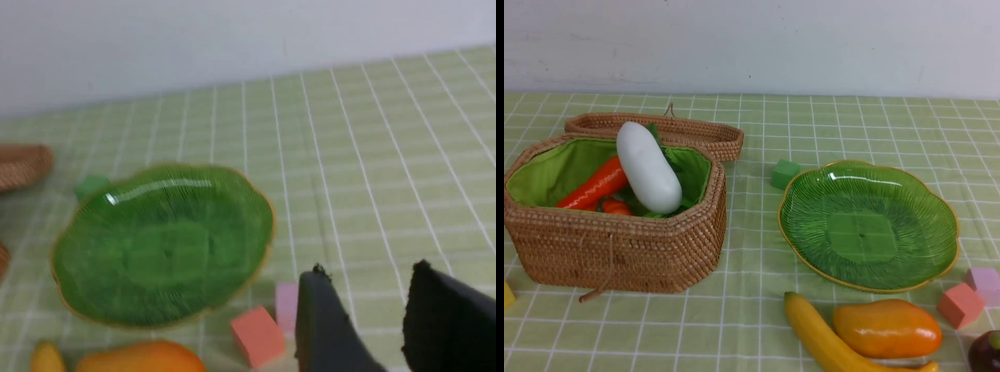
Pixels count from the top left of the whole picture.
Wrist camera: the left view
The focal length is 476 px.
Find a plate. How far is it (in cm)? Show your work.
Position in the image: (163, 246)
Endpoints: (54, 245), (271, 245)
Size in the image = 271 - 54 = 217 px
True size ~ 24.7 cm
Distance from the camera = focal length * true size / size in the image = 476 * 24.7 / 217 = 54.2 cm
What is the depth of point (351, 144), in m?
0.643
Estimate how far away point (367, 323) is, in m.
0.446
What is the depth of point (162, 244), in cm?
57.8
